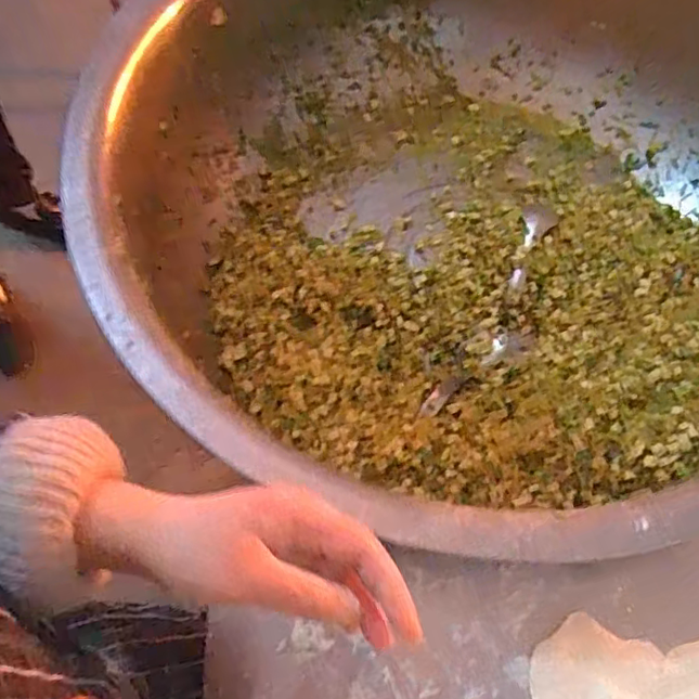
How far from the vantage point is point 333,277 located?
26.77 inches

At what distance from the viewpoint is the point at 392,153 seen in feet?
2.70

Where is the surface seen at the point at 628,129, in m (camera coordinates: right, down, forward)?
(0.359, -0.280, 0.805)

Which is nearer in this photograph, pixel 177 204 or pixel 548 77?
pixel 177 204

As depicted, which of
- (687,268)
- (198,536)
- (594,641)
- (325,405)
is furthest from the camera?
(687,268)

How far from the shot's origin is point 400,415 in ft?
1.85

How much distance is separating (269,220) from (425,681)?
511 millimetres

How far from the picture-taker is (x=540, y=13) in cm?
82.9

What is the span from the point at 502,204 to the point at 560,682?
0.54 m

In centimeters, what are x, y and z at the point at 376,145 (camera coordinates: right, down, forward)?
(3.8, -25.9, 83.0)

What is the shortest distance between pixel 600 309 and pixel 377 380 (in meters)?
0.26

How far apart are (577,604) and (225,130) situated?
614mm

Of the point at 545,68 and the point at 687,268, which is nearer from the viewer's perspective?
the point at 687,268

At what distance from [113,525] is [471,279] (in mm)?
497

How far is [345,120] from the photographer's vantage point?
82.0 centimetres

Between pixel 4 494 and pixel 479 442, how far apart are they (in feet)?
1.20

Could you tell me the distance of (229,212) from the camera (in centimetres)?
72.5

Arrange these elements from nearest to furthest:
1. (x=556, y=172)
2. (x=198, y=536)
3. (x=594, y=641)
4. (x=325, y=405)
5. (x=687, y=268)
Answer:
(x=198, y=536) < (x=594, y=641) < (x=325, y=405) < (x=687, y=268) < (x=556, y=172)

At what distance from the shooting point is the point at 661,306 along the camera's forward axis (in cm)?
64.2

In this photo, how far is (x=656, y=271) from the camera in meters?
0.66

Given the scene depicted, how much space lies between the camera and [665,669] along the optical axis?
16.96 inches

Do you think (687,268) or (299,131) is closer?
(687,268)

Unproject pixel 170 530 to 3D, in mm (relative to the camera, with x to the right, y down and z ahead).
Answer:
(-83, 86, 296)
